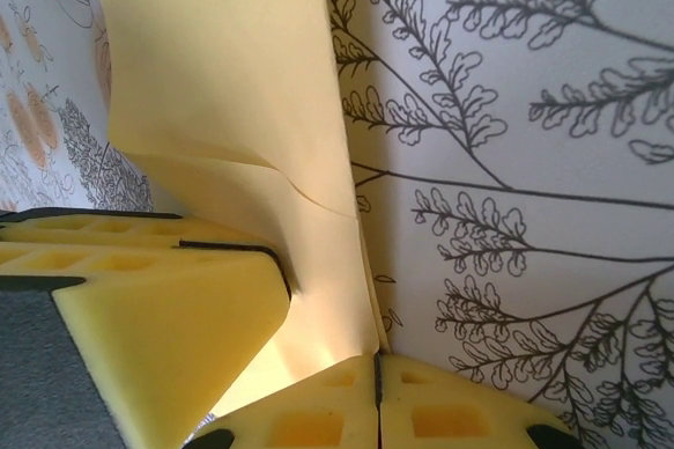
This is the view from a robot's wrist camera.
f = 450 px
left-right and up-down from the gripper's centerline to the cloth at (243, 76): Left 2.6 centimetres, then up 5.7 centimetres.
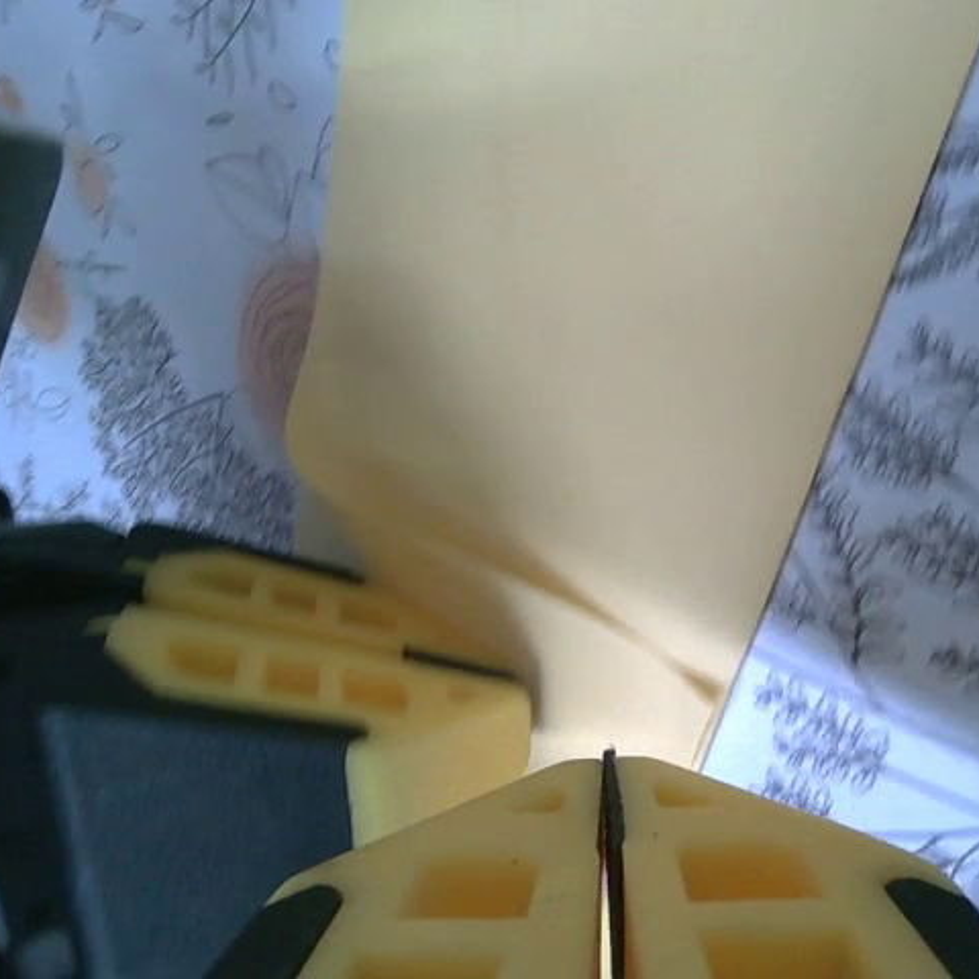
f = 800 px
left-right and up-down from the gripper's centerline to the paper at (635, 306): Right 0.4 centimetres, then up 4.8 centimetres.
